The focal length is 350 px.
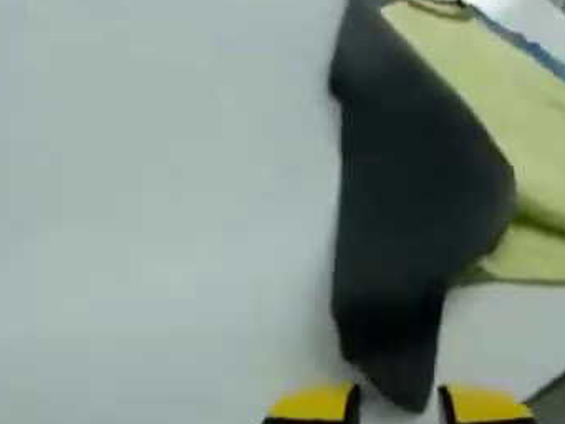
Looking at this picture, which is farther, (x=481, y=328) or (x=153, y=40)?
(x=153, y=40)

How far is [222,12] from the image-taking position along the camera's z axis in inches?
10.07

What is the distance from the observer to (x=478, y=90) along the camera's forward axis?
0.251 meters

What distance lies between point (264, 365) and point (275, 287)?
32 mm

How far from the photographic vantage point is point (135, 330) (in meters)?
0.126

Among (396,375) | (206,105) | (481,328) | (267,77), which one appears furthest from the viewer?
(267,77)

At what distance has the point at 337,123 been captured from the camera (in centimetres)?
20.1

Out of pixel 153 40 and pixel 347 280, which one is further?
pixel 153 40

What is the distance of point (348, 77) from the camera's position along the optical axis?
0.208m

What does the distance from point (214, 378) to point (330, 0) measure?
324 millimetres

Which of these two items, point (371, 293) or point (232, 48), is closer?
point (371, 293)

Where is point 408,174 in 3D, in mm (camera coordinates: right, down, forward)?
(63, -20, 170)

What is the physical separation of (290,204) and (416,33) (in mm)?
232

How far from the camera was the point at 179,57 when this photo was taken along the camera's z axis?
8.51 inches

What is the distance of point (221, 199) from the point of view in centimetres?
16.2

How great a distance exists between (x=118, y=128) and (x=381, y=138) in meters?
0.148

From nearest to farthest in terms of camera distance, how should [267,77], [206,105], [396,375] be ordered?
[396,375], [206,105], [267,77]

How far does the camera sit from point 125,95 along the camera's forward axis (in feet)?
0.630

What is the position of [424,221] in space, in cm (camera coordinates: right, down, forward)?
(6.5, 0.4, 15.2)

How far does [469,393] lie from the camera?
83 mm

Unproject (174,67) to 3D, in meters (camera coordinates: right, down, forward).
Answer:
(-0.076, -0.092, 0.210)

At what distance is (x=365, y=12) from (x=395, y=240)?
0.229 m

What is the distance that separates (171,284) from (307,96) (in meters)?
0.136
